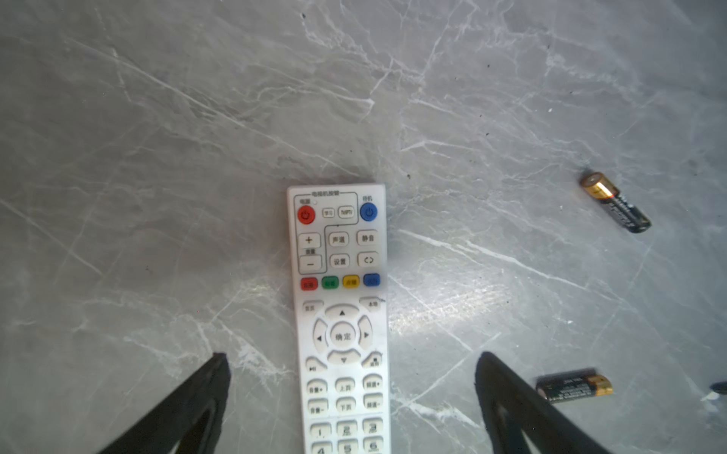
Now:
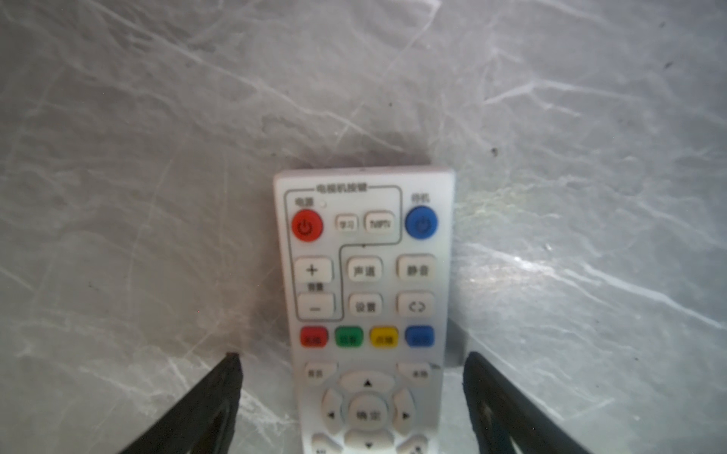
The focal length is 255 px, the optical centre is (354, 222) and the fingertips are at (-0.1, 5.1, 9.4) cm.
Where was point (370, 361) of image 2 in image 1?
[343, 297]
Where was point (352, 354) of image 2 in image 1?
[332, 293]
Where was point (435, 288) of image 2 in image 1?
[378, 249]
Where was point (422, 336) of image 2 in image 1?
[372, 279]
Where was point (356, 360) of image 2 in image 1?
[335, 297]
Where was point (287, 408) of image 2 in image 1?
[284, 359]
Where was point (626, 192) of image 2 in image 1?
[481, 198]
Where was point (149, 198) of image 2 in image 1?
[201, 205]
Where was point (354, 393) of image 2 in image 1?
[334, 320]
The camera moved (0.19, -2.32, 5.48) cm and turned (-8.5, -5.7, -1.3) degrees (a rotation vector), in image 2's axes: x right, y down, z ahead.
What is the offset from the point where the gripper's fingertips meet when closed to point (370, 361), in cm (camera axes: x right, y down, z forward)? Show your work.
Match in image 1: (343, 297)
Lens distortion: small
Corrected for the turn = (343, 297) rotated by (8.5, 5.7, 1.3) degrees = (367, 257)
Shift in y = 257 - 361 = -104 px
Pixels from centre = 257 - 222 = 35 px
Depth = (focal length · move down - pixels from centre · move ahead) / shift = (255 · (-2.32) - 35 · 5.48) / (-104) = (-591.6 - 191.8) / (-104) = -783.4 / (-104) = 7.5 cm
Right of the camera ≈ 0.5 cm
Down from the camera ≈ 3.9 cm
Offset = (right, down, depth) - fingertips = (0.5, 3.9, 7.5) - (-0.1, 5.1, 9.4) = (0.6, -1.2, -1.9) cm
Between the fingers? no
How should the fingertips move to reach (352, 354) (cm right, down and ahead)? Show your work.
Match in image 1: (332, 293)
Lens distortion: small
Corrected for the turn = (332, 293) rotated by (8.5, 5.7, 1.3) degrees = (357, 253)
Shift in y = 253 - 354 = -101 px
Pixels from centre = 253 - 222 = 31 px
Depth = (focal length · move down - pixels from centre · move ahead) / shift = (255 · (-2.32) - 31 · 5.48) / (-101) = (-591.6 - 169.88) / (-101) = -761.48 / (-101) = 7.5 cm
Right of the camera ≈ 0.0 cm
Down from the camera ≈ 3.7 cm
Offset = (right, down, depth) - fingertips = (0.0, 3.7, 7.5) - (-0.1, 5.1, 9.4) = (0.1, -1.4, -1.9) cm
Between the fingers? no
